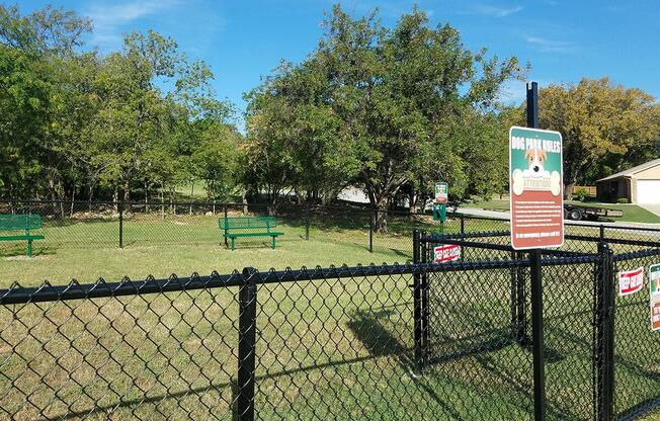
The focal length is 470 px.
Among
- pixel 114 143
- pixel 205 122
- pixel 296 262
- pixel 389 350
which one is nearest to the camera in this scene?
pixel 389 350

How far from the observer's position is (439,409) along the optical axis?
3689mm

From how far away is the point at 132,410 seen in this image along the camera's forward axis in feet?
11.4

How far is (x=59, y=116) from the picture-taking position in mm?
19375

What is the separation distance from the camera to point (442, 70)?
1695 centimetres

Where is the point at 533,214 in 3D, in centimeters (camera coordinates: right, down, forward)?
(95, 2, 220)

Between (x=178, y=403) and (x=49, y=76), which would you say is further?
(x=49, y=76)

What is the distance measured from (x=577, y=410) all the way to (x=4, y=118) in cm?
1916

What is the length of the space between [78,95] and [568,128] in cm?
4241

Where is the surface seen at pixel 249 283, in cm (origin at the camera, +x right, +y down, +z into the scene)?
(-35, 32, 206)

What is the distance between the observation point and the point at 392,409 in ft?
11.9

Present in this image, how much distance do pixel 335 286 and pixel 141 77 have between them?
20239mm

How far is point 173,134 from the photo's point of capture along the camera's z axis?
25.5 metres

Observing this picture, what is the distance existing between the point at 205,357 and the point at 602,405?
336 centimetres

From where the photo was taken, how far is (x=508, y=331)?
17.3 feet

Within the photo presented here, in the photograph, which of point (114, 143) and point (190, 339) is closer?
point (190, 339)

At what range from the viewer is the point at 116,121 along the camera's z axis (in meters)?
21.2

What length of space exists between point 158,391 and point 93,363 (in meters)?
0.96

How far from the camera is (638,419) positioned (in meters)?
3.53

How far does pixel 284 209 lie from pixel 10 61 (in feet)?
52.7

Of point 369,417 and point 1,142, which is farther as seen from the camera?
point 1,142

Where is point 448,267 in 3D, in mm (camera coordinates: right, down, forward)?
(673, 324, 2686)

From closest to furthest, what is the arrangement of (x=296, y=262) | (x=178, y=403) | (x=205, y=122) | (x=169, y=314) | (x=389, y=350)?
(x=178, y=403)
(x=389, y=350)
(x=169, y=314)
(x=296, y=262)
(x=205, y=122)
